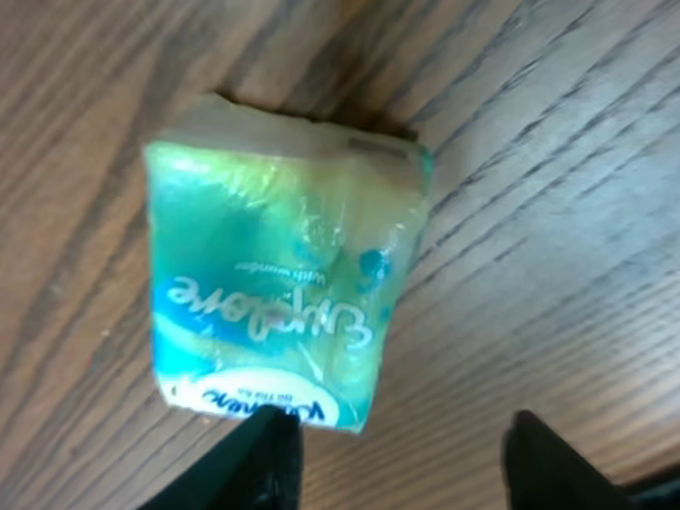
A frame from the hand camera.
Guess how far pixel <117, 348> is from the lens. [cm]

15.7cm

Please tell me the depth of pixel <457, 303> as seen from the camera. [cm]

13.5cm

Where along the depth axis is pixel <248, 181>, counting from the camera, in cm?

9.0cm

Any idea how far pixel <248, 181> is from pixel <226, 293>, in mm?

25mm

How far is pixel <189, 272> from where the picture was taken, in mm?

101mm

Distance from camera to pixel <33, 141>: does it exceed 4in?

Yes

